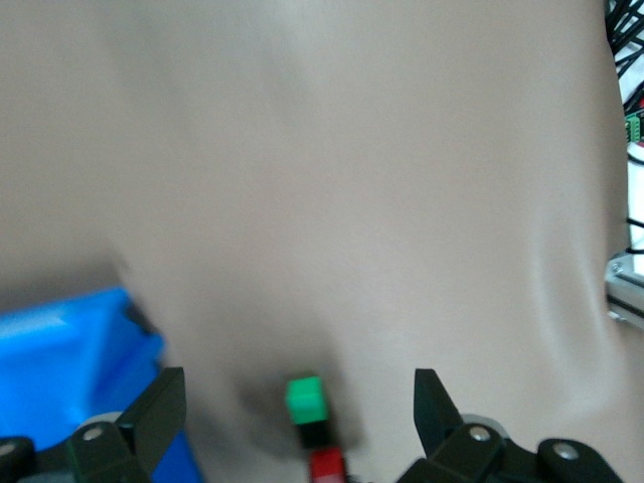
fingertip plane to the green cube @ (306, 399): 23.6 centimetres
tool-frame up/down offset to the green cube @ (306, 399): down 12.1 centimetres
